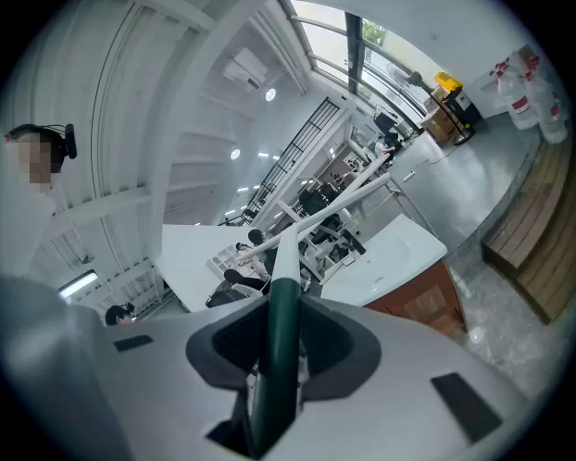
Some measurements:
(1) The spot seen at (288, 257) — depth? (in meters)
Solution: 0.12 metres
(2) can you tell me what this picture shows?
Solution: a tilted fisheye view of a big white indoor space with people, work tables, ceiling lights and large windows, with gripper jaws around a green and white object up front.
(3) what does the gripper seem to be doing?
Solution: holding up a green and white object
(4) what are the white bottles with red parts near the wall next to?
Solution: they're next to the wooden steps.
